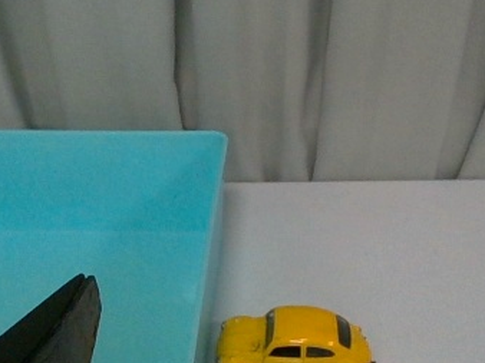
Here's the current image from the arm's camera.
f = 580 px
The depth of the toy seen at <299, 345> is 0.371 m.
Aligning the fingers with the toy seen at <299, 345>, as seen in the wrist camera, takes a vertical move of 0.220 m down.
